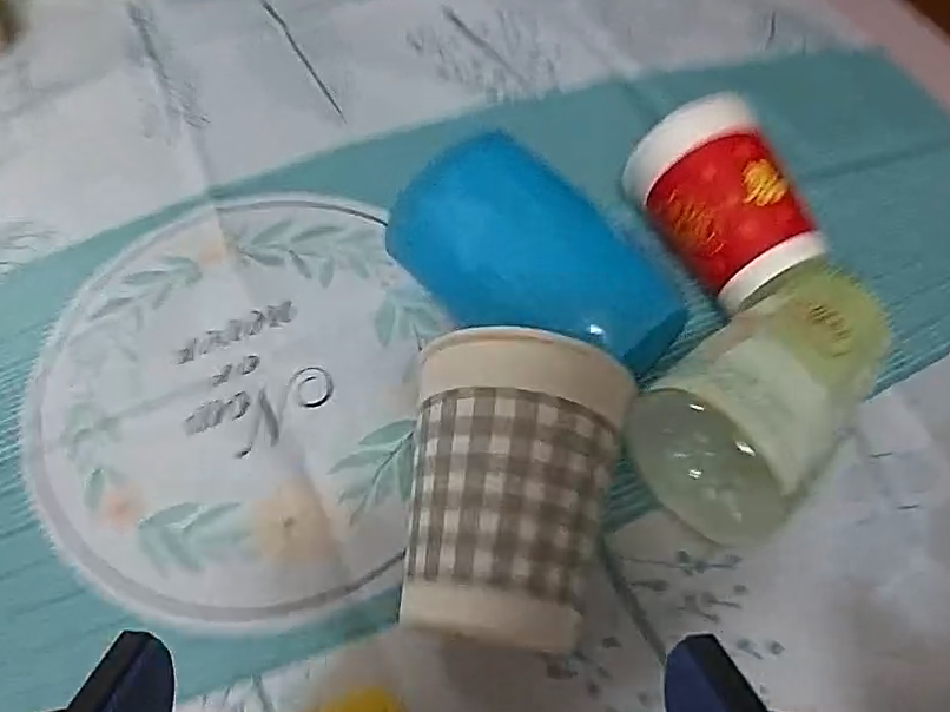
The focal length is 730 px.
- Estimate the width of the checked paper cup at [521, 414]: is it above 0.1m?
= No
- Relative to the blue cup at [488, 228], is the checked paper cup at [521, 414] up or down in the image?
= down
